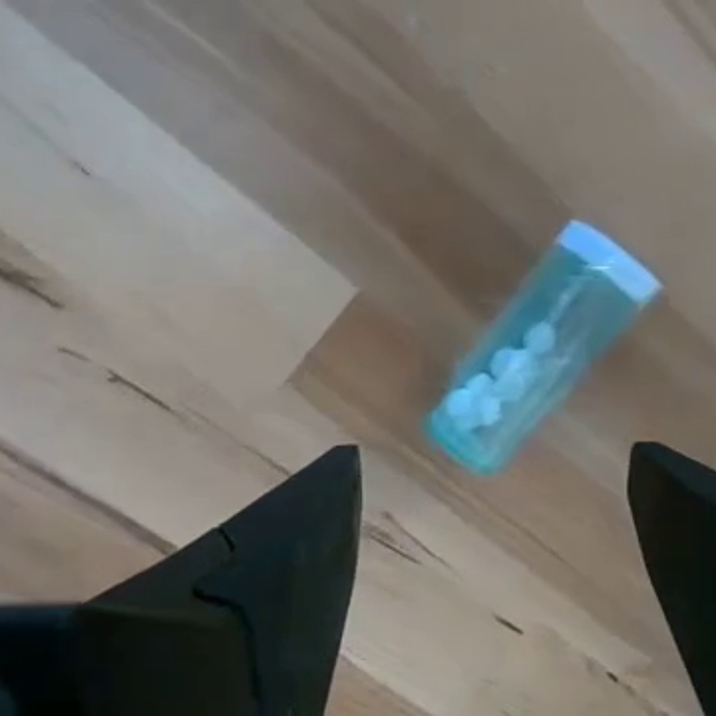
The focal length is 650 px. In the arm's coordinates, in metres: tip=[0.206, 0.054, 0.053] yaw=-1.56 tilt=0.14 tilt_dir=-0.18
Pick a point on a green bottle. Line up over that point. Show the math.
Green bottle: at (541, 347)
Where the gripper would land: (480, 382)
Offset right in the picture ~ 0.016 m
Offset up in the picture ~ 0.010 m
Picture right, in the arm's axes = (cos(yaw), sin(yaw)) = (cos(-1.56), sin(-1.56)) = (0.011, -1.000)
Picture up, in the arm's axes = (-sin(yaw), cos(yaw)) = (1.000, 0.011)
Move = offset right * picture right + offset up * picture up = 0.016 * (0.011, -1.000) + 0.010 * (1.000, 0.011) = (0.010, -0.016) m
New position = tip + move = (0.206, 0.054) + (0.010, -0.016) = (0.216, 0.038) m
Length of the move = sqrt(0.010**2 + (-0.016)**2) = 0.019 m
Lined up to begin with (within 0.02 m)? 0.019 < 0.02, so yes
